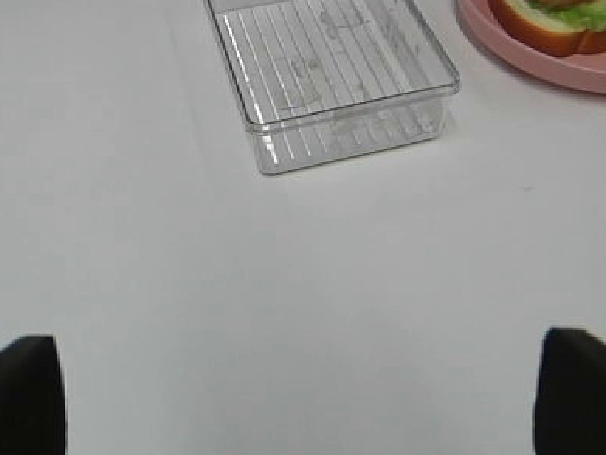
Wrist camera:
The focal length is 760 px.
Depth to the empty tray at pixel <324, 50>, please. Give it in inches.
About 21.6 inches.
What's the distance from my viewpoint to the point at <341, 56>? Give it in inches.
About 21.4 inches.
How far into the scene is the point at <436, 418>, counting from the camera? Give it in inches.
About 14.8 inches.
